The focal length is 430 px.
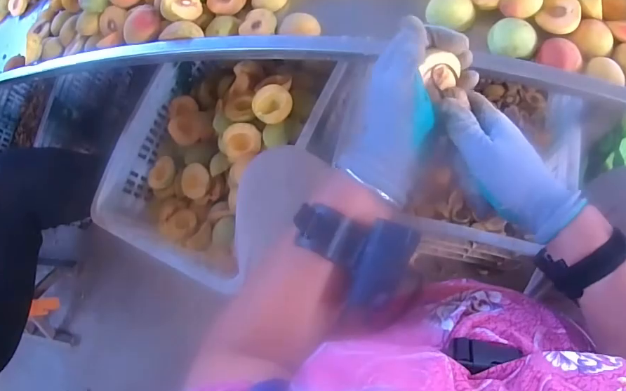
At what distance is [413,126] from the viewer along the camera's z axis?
324 mm

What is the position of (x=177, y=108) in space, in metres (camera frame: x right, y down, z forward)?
(-0.275, -0.180, 0.831)

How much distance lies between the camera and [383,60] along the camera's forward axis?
34.5cm

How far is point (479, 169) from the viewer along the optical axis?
1.023ft

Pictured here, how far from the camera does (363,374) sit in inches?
8.74

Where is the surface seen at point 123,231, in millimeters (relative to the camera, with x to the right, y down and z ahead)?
(-336, 47, 708)

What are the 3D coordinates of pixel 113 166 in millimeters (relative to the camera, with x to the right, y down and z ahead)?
(-374, -69, 748)

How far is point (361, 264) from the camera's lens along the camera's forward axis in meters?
0.324

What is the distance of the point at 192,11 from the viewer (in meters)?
0.558

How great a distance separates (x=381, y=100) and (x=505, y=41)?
234 mm

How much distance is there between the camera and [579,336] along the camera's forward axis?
288 mm

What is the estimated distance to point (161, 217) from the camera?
2.650 ft

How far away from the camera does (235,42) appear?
0.523m
